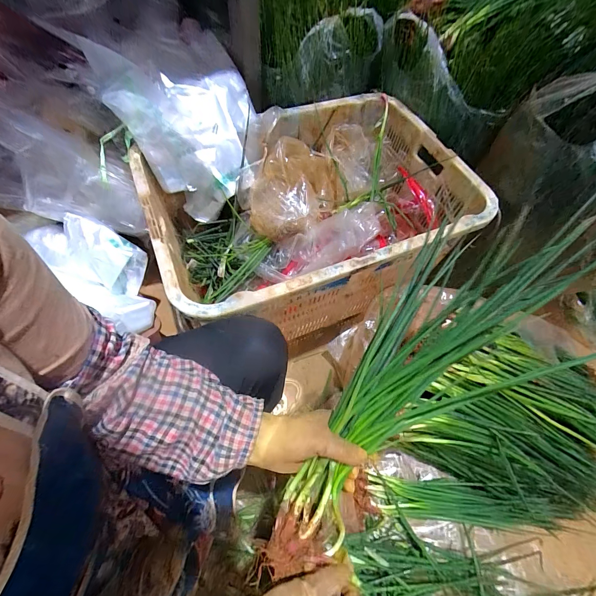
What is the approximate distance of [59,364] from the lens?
251 millimetres

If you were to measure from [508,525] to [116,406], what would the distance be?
785 millimetres

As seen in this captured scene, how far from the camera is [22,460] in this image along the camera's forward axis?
19.9cm

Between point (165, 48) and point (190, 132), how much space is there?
284 mm

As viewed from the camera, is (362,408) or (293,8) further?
(293,8)

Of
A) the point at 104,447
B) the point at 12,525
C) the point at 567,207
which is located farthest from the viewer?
the point at 567,207

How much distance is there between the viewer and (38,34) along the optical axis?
59.0cm

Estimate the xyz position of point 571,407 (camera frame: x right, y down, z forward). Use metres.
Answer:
(0.498, 0.200, 0.561)

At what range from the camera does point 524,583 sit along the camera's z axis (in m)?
0.612

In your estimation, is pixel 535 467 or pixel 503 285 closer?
pixel 535 467

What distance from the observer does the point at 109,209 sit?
2.276 feet

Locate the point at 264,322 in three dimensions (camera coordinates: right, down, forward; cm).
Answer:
(-4.5, 3.4, 42.3)

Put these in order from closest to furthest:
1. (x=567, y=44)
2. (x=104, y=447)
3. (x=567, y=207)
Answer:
(x=104, y=447) → (x=567, y=207) → (x=567, y=44)

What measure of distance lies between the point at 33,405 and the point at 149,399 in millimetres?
103

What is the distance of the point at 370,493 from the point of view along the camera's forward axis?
66.8cm

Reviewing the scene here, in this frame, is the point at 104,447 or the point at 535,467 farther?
the point at 535,467

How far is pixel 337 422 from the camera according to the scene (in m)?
0.346

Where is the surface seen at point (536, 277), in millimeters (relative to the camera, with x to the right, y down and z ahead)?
(512, -44, 661)

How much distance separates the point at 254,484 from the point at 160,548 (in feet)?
1.079

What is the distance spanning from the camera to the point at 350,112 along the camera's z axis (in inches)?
31.55

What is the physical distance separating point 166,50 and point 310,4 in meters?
0.346

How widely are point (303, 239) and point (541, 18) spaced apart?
66.3 centimetres

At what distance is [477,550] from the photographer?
63.7 centimetres
